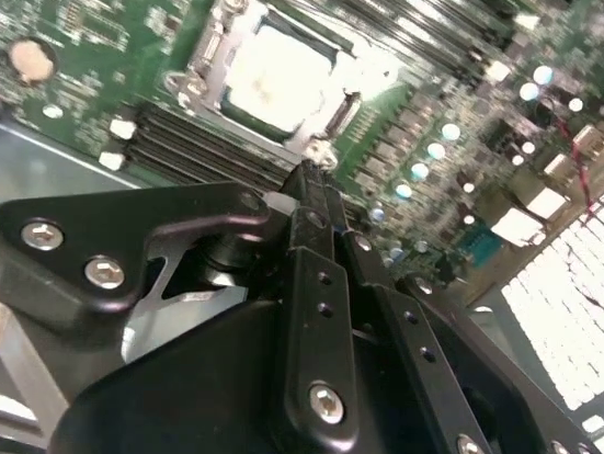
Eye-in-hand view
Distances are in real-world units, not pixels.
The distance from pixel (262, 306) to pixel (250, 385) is 2.0cm.
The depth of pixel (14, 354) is 6.7cm.
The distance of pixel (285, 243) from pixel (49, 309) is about 5.8cm.
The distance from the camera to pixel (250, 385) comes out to 6.8cm.
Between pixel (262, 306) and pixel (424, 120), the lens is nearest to pixel (262, 306).
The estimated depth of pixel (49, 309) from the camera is 6.4cm.
